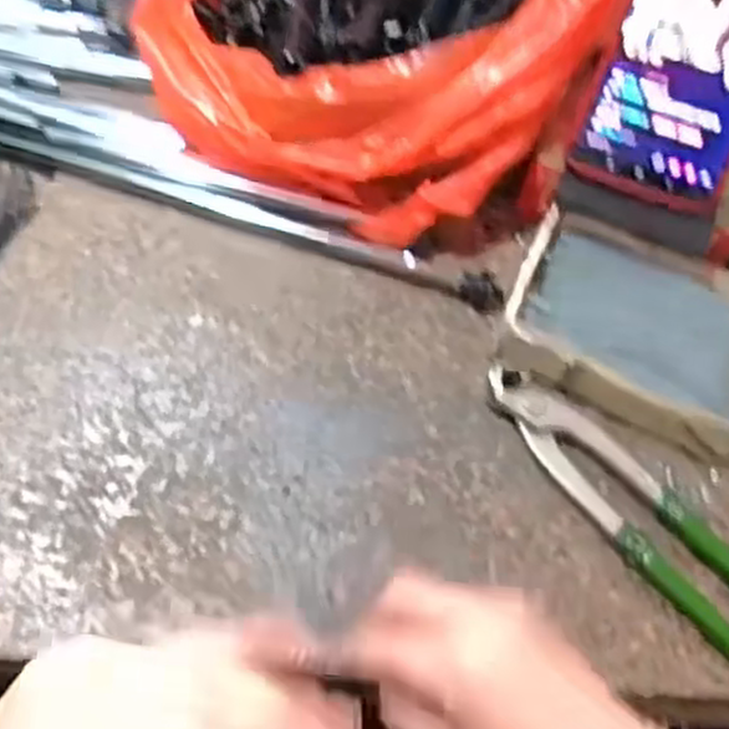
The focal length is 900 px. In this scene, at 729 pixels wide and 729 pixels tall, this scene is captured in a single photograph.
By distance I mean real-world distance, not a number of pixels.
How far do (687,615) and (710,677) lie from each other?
27mm

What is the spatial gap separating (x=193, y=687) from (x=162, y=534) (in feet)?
0.570

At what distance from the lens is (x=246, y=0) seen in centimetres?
48.1

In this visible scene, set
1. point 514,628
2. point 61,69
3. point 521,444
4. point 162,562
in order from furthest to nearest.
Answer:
point 61,69 > point 521,444 > point 162,562 > point 514,628

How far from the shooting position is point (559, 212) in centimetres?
48.2

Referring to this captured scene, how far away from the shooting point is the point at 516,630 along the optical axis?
0.353 metres

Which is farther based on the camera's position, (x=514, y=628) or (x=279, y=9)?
(x=279, y=9)

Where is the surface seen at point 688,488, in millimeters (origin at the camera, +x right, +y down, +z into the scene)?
(159, 60, 465)

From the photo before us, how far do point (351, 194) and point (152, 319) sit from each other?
125 millimetres

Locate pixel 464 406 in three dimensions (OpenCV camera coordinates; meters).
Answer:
(0.050, 0.020, 0.467)

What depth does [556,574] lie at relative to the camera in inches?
17.11

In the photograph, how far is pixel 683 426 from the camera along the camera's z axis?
450mm

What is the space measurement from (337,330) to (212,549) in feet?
0.428

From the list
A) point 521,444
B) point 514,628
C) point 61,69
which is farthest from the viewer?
point 61,69

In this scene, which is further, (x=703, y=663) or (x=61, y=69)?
(x=61, y=69)

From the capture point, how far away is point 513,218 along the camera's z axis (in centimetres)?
51.7

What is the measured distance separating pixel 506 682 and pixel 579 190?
0.260 meters

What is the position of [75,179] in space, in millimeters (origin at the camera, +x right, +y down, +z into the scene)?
(-164, -104, 491)

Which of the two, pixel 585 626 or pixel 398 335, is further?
pixel 398 335

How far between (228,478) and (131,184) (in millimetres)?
182

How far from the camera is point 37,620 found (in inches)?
15.52

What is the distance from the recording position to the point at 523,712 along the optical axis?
0.333 metres

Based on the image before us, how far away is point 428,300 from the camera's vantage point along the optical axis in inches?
19.37
